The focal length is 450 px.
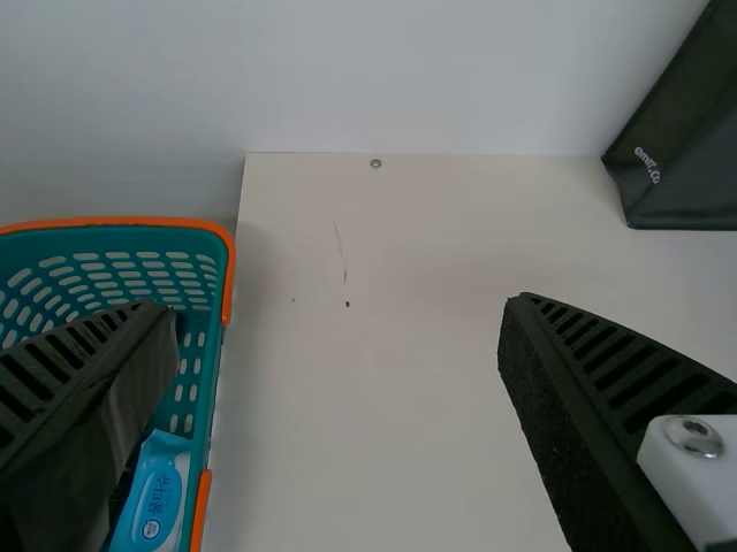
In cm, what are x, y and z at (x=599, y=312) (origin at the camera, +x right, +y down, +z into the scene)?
(26.0, 4.9, 50.4)

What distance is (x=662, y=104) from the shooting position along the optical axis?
518 mm

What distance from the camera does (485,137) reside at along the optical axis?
58.9cm

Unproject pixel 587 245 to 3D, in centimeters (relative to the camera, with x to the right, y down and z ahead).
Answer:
(26.8, -2.9, 54.7)

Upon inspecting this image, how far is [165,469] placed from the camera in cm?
46.9

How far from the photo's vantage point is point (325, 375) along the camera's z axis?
0.445 meters

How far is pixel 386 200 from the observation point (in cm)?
56.0

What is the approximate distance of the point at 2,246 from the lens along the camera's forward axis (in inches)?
17.63

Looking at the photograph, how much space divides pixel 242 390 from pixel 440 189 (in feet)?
1.111

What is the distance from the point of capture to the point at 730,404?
7.1cm

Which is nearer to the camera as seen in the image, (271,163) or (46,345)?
(46,345)

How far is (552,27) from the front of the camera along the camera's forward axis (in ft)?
1.535

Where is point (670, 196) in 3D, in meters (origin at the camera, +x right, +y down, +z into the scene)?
(0.368, -0.089, 0.542)

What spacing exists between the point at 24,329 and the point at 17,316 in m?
0.017

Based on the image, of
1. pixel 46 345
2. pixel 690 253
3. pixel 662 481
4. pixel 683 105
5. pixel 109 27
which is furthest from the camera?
pixel 690 253

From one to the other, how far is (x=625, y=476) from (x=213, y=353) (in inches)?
14.53

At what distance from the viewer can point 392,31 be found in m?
0.462

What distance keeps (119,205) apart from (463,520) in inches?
23.94

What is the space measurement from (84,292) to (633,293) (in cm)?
65.7

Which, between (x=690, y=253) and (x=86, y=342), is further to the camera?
(x=690, y=253)

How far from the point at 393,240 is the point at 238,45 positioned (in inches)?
10.52

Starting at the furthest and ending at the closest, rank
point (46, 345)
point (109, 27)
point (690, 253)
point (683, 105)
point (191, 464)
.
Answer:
1. point (690, 253)
2. point (683, 105)
3. point (109, 27)
4. point (191, 464)
5. point (46, 345)

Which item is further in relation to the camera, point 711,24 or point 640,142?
point 640,142
